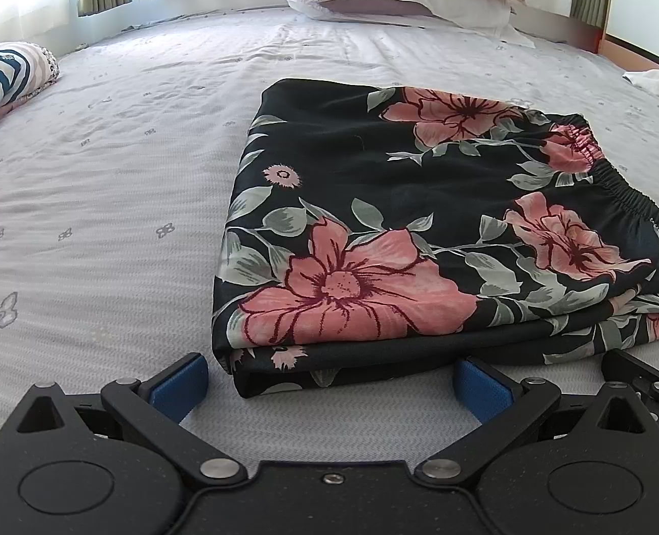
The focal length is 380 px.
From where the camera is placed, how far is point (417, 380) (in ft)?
0.480

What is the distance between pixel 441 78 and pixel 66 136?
0.512 metres

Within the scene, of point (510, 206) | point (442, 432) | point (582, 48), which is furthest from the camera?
point (582, 48)

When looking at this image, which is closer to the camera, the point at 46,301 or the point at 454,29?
the point at 46,301

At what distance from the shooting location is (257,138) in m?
0.247

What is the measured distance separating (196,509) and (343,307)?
0.365 feet

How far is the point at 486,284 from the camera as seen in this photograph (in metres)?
0.176

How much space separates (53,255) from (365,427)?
0.722 feet

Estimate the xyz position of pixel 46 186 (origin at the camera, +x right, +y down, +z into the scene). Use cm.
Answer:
(-25.8, -7.3, 26.8)

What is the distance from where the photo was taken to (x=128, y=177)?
0.269 m

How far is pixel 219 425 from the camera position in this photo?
13.1 cm

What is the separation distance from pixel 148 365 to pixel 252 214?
9.1 centimetres

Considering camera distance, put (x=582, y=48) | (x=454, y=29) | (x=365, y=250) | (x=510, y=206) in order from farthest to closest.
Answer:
(x=582, y=48)
(x=454, y=29)
(x=510, y=206)
(x=365, y=250)

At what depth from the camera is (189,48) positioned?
2.361ft

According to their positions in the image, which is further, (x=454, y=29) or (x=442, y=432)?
(x=454, y=29)

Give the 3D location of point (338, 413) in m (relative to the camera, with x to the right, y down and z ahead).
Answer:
(0.003, 0.056, 0.136)

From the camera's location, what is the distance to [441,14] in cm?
97.0

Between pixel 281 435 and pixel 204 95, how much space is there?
0.416 metres

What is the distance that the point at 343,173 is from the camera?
25.0 centimetres

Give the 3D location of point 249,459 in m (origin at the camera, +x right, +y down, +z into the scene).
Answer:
(-0.029, 0.070, 0.122)

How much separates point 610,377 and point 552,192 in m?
0.143

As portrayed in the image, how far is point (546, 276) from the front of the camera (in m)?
0.181

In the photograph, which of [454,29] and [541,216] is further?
[454,29]
